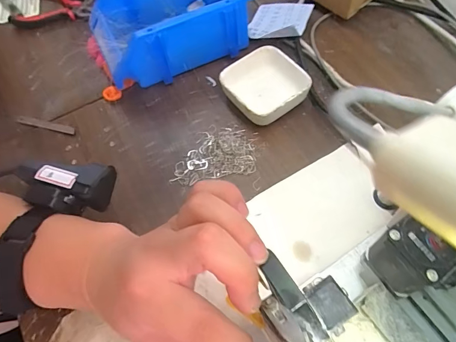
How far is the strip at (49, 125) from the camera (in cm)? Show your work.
Opposite edges: (16, 119), (75, 132)
True span: about 7.0 cm
Apparent span = sqrt((75 - 16)^2 + (132 - 119)^2) = 60 px
Focal length: about 360 px
Depth = focal length * true span / apparent span = 360 * 7.0 / 60 = 42.0 cm
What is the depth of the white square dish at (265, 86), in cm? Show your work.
Opposite edges: (234, 106), (296, 62)
True span: about 8.6 cm
Apparent span = sqrt((296 - 234)^2 + (106 - 62)^2) = 76 px
Depth = focal length * true span / apparent span = 360 * 8.6 / 76 = 40.7 cm
